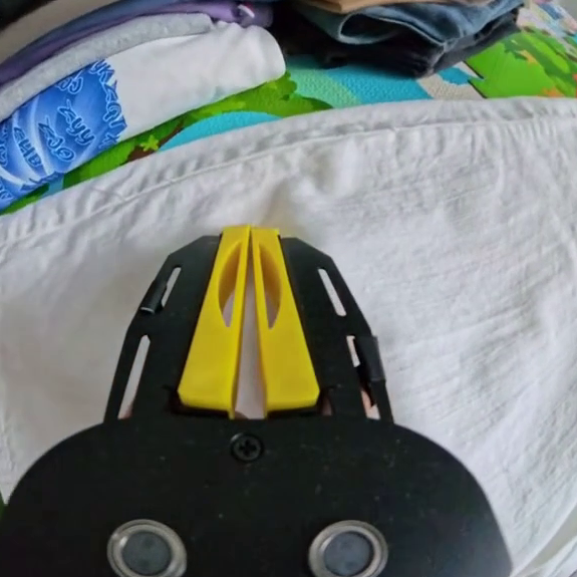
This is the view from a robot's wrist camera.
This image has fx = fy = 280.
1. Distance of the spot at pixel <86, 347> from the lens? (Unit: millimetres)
187 millimetres
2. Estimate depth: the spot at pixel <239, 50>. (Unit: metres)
0.194 metres
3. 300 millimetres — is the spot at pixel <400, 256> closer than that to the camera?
yes
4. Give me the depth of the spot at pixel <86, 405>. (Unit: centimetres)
17.8 centimetres
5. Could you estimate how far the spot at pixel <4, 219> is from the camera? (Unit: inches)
7.5 inches
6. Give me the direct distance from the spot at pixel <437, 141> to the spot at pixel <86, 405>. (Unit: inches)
14.0 inches
